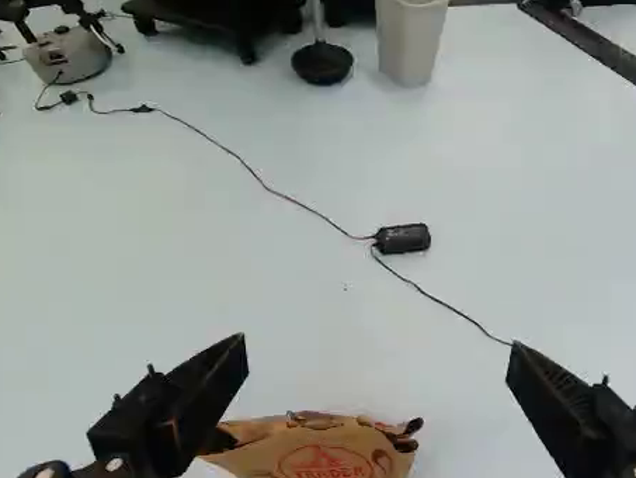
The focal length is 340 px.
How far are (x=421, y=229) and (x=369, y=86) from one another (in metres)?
1.026

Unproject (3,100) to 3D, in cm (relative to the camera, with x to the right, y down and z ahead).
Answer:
(-155.6, -68.2, 199.6)

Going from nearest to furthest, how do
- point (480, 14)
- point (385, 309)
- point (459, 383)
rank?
point (459, 383), point (385, 309), point (480, 14)

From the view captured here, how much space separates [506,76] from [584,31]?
88.9cm

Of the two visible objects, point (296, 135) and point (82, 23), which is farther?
point (82, 23)

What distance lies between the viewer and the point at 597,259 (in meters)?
1.000

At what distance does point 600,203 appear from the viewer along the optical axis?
115.2 cm

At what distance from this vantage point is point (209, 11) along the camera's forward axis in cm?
198.2

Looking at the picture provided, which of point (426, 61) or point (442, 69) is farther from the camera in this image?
point (442, 69)

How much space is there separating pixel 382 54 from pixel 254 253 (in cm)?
128.4

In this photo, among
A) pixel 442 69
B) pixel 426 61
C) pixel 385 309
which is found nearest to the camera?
pixel 385 309

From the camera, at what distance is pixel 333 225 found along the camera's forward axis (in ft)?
4.056

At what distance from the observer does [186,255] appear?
1.223 metres

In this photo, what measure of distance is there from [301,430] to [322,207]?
34.47 inches

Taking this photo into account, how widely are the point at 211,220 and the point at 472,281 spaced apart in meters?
0.947

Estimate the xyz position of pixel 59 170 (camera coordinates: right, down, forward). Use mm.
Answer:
(-1031, -266, 1579)

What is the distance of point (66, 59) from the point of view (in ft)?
6.381

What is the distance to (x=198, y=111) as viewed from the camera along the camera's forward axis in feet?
5.821

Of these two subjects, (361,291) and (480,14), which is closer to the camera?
(361,291)

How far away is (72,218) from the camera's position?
139.2 cm

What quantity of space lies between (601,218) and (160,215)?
5.373 feet

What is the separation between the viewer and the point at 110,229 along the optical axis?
4.384ft

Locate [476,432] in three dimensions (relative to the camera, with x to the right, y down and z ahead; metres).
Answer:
(0.392, 0.483, 0.743)
